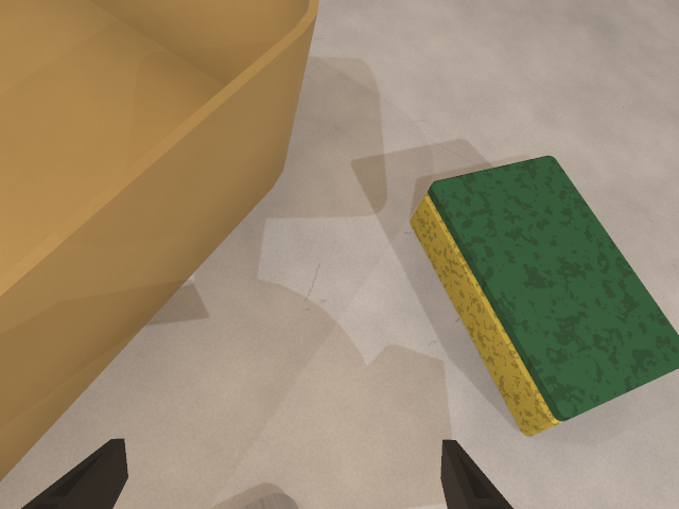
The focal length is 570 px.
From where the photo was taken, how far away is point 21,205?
0.642 ft

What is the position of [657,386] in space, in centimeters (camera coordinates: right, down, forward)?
(12.3, 5.1, 21.9)

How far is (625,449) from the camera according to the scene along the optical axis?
203 millimetres

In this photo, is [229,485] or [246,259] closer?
[229,485]

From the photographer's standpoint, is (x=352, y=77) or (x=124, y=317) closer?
(x=124, y=317)

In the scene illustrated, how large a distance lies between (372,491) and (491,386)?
0.058 m

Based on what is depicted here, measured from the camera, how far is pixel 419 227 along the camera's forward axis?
0.224 m

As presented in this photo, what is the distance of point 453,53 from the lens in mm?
295

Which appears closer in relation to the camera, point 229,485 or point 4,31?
point 229,485

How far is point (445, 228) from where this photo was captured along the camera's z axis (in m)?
0.209

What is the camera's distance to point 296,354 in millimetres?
194

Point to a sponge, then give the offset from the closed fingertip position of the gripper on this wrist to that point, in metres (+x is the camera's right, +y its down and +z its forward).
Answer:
[542,291], offset (0.082, -0.031, 0.073)

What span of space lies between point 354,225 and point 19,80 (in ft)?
0.471

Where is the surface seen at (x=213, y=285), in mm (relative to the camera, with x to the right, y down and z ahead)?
(-44, 11, 200)

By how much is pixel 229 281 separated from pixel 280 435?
0.186 feet

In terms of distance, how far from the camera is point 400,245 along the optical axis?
22.6cm

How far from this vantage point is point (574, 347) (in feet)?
0.613

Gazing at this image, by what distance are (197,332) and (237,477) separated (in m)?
0.048
